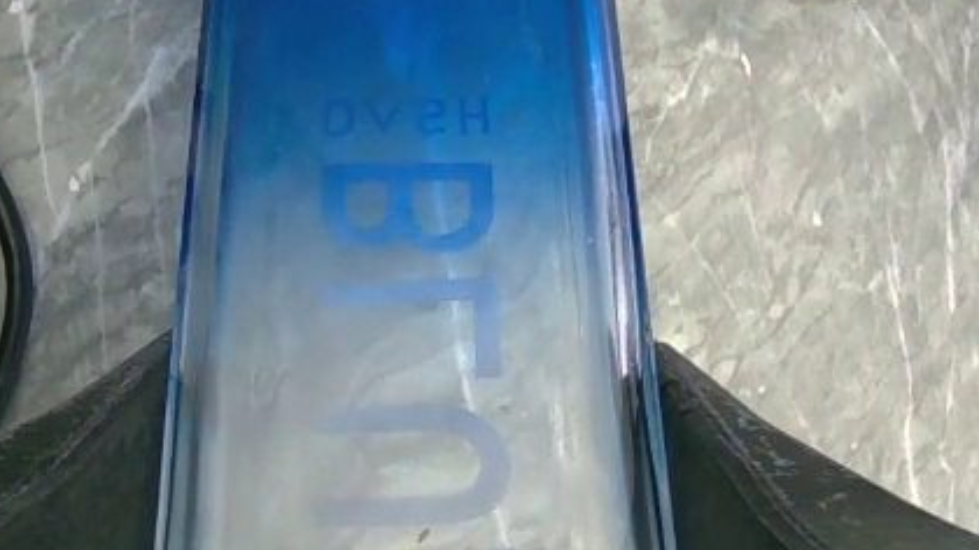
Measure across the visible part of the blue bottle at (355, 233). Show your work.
Physical span: about 5.7 cm
Endpoints: (185, 233), (635, 233)
Span in the image = 635 - 185 = 450 px
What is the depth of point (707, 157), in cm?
36.4
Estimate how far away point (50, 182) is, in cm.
22.7
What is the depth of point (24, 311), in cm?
21.6
